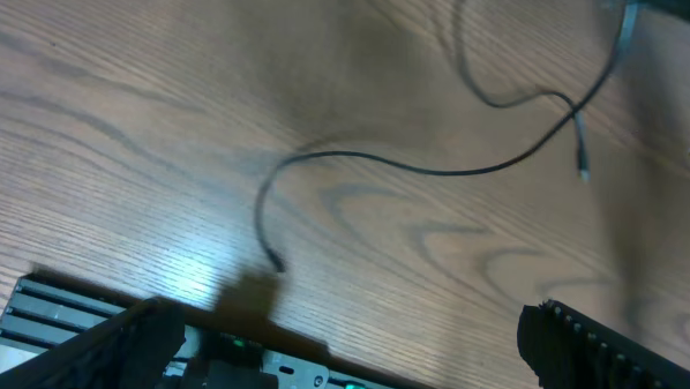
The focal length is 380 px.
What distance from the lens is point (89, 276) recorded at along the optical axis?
371 mm

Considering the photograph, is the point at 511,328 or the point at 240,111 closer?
the point at 240,111

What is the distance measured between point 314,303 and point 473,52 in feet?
1.18

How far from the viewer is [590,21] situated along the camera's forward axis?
0.50 m

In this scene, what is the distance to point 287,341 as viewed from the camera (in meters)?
0.41

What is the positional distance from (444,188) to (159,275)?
0.33 metres

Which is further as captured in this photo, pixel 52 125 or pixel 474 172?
pixel 474 172

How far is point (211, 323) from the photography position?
0.39 metres

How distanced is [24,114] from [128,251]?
0.530ft

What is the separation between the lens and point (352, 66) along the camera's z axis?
16.88 inches

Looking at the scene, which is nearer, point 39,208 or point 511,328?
point 39,208

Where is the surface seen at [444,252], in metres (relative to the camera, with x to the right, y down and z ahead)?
(0.120, 0.069, 0.448)

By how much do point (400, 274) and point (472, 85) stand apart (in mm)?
247

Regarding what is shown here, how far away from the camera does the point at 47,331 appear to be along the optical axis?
1.138 feet

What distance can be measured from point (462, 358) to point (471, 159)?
0.791 feet

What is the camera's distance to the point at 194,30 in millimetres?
394

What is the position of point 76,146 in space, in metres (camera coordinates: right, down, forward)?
(-0.263, -0.048, 0.370)

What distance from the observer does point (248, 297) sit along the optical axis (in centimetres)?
40.1

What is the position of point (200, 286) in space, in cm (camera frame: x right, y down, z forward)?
(-15.0, 9.5, 39.1)

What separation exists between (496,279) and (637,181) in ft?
0.85

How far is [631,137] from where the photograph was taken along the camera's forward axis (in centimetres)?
51.1
